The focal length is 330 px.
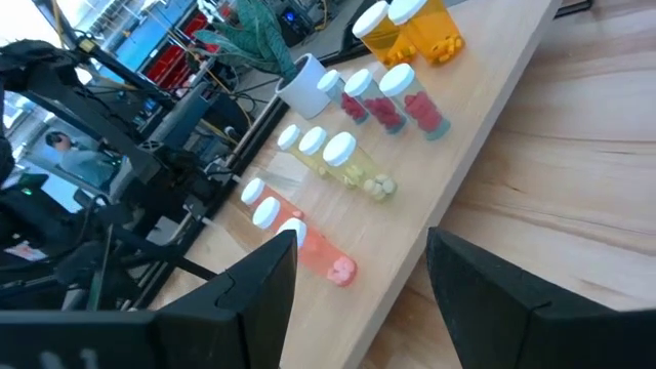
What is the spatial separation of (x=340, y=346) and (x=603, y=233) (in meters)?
0.176

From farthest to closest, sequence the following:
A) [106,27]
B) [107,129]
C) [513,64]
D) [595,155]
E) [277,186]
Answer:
[106,27] → [107,129] → [277,186] → [513,64] → [595,155]

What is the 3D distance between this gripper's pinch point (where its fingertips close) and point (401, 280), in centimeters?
13.3

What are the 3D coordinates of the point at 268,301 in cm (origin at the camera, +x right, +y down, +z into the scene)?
(-1.4, 2.6, 7.4)

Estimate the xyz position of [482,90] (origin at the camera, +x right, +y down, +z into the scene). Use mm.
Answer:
(124, -79, 271)

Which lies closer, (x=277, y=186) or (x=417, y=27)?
(x=417, y=27)

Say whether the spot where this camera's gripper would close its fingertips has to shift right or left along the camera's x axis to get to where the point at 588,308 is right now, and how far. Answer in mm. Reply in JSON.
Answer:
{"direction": "right", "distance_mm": 35}

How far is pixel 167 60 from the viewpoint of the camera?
167.01 inches

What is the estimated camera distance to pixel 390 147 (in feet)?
1.045

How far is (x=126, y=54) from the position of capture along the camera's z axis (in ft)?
12.893

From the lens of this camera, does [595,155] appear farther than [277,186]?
No

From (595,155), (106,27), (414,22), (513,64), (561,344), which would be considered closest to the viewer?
(561,344)

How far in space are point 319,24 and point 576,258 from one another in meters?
5.145

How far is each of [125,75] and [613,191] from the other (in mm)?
1777

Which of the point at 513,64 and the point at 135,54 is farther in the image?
the point at 135,54

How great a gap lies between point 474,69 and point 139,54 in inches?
184.78

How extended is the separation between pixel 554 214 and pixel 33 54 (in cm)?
74.4

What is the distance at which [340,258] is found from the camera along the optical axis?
250mm

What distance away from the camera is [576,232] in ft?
0.665

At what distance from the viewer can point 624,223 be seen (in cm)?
18.7

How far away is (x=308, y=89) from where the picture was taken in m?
0.581

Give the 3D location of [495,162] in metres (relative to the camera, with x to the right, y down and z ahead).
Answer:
(0.139, -0.021, 0.279)

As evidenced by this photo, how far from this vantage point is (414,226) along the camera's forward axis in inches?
9.36

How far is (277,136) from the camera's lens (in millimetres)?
689

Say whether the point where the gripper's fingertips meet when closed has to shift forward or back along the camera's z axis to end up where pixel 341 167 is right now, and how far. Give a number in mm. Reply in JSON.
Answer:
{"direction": "forward", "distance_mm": 143}

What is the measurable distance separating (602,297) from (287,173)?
17.10 inches

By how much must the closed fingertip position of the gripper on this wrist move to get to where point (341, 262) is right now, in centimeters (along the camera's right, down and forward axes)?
(-0.3, 3.8, 13.9)
